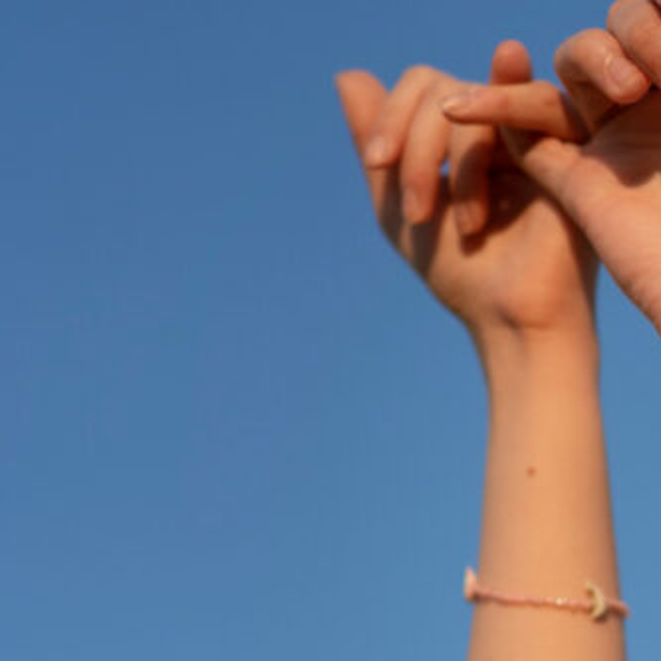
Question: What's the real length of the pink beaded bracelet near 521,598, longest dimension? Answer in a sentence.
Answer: I'd guess 66mm.

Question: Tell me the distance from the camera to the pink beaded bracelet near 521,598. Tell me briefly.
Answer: Close to 1110mm.

